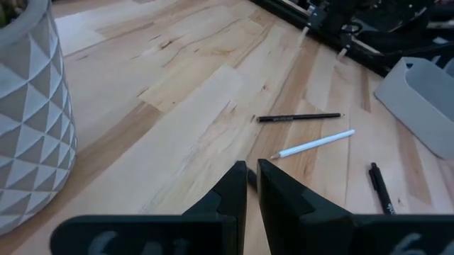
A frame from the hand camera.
How far is the fingertip position from the white faceted pot seen at (38,142) (cm)? Number only. 10.8
Could you work out how far sideways the hand needs to shift to line up with the white pencil seen at (284,153) (cm)? 5.4 to the right
Tell me the horizontal and vertical moves to align the end effector with the black pen seen at (374,172). Use cm. 18.1 to the right and 10.1 down
How far is the white pencil seen at (284,153) in front of your fingers, counting only the direction they point (cm)? Number only. 14.6
Would the black pen seen at (374,172) remain out ahead of the end effector after it moves 30 centimeters forward? no
